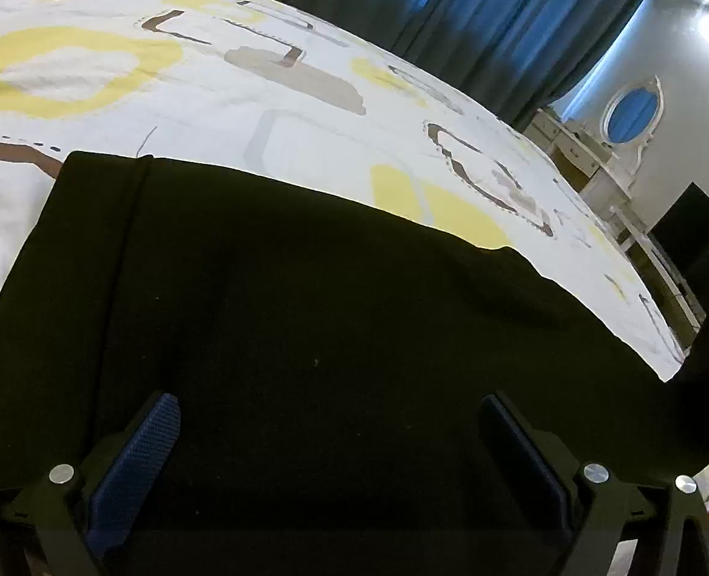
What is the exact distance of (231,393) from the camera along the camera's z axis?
0.117 metres

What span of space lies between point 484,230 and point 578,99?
340.6 centimetres

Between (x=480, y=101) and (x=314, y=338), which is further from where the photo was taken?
(x=480, y=101)

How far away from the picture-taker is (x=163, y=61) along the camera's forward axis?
0.292 m

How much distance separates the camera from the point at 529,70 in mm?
2549

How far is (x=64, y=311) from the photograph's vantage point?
98mm

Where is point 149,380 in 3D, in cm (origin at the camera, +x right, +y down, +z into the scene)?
(-6.5, 2.9, 10.4)

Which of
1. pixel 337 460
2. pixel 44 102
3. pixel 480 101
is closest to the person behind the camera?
pixel 337 460

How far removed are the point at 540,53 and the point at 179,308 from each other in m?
3.479

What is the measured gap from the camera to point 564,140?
7.909 ft

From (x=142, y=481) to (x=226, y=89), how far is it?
34.4 cm

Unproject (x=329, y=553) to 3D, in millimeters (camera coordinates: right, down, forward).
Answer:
(-6, 80, 92)

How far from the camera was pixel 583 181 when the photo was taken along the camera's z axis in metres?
2.188

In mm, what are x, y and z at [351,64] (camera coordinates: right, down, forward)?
(1, -481, 702)

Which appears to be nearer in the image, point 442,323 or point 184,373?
point 184,373

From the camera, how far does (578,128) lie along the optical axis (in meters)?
2.529

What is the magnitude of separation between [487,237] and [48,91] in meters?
0.432

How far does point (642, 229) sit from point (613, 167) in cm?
61.0

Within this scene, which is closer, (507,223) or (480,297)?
(480,297)

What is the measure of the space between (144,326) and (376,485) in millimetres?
98

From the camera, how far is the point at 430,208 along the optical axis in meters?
0.348

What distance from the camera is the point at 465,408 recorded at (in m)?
0.162

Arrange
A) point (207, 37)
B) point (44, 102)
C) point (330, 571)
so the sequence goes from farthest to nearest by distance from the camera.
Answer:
1. point (207, 37)
2. point (44, 102)
3. point (330, 571)
